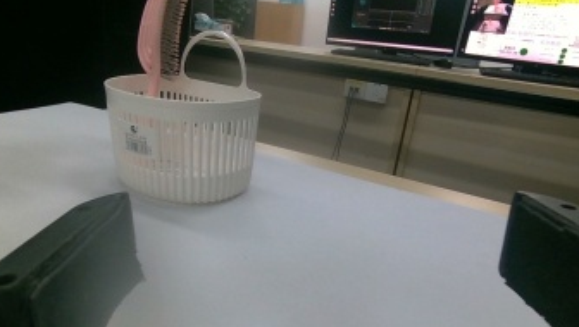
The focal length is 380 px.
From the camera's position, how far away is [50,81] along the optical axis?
109.7 cm

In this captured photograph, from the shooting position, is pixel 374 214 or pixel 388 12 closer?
pixel 374 214

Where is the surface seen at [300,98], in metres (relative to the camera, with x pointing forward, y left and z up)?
(1.646, -0.049, 0.280)

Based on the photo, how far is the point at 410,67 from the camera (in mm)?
1390

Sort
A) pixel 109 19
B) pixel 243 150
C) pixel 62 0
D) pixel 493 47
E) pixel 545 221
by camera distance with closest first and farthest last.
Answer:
pixel 545 221 → pixel 243 150 → pixel 62 0 → pixel 109 19 → pixel 493 47

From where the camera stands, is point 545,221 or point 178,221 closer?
point 545,221

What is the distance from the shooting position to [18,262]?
0.056 m

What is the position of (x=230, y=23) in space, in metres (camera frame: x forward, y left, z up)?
(2.075, 0.325, 0.768)

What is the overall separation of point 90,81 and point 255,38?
1116 millimetres

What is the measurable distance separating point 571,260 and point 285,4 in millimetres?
2084

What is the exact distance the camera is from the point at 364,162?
159.8 centimetres

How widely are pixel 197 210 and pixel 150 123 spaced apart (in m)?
0.090

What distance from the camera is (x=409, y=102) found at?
146.5 centimetres

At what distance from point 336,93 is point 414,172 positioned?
455 millimetres

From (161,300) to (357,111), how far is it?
1399 mm

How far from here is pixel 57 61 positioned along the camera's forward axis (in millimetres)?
1103

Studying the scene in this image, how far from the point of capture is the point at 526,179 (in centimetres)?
135.6

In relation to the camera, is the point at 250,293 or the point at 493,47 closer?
the point at 250,293

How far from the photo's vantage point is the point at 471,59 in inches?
64.20

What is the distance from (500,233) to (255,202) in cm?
24.1

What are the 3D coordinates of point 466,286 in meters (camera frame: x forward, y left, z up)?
(0.278, -0.133, -0.093)

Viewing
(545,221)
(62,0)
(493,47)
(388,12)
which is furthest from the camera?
(388,12)

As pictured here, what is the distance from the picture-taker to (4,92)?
995 millimetres
